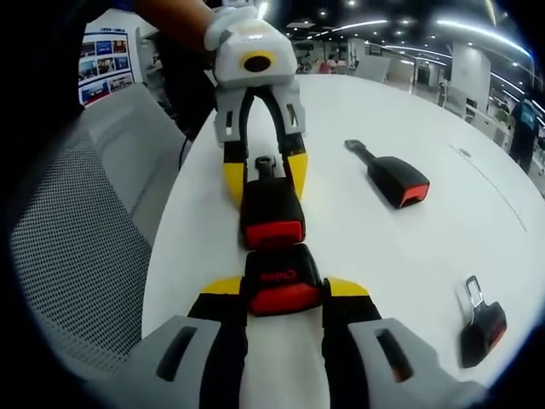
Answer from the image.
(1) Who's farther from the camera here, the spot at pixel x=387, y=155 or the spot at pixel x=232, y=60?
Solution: The spot at pixel x=387, y=155.
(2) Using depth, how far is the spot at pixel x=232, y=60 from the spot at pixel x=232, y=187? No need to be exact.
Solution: About 12 cm.
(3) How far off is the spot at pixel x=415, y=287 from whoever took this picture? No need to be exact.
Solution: About 11 cm.
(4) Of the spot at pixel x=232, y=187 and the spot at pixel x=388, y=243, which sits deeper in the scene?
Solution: The spot at pixel x=232, y=187.
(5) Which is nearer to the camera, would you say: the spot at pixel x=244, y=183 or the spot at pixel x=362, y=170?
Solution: The spot at pixel x=244, y=183.
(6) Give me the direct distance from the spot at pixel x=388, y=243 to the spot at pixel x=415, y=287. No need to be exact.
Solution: About 5 cm.
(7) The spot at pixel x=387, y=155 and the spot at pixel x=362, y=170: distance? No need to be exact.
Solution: About 8 cm.
